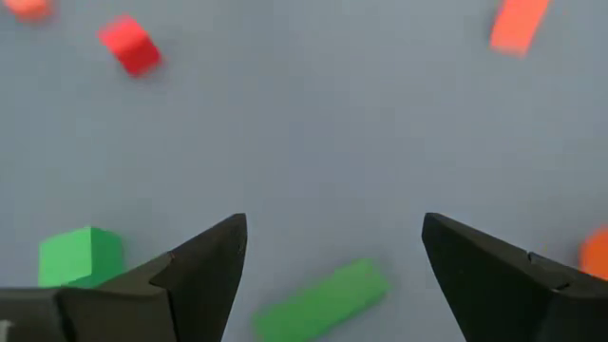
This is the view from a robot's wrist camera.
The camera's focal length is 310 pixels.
The separation between the fingertips and the green bar block measures 3 inches.
Lining up the fingers on the green cube means moving them 5 inches left and 2 inches down.
To be level with the green cube, the gripper must still advance 2 inches.
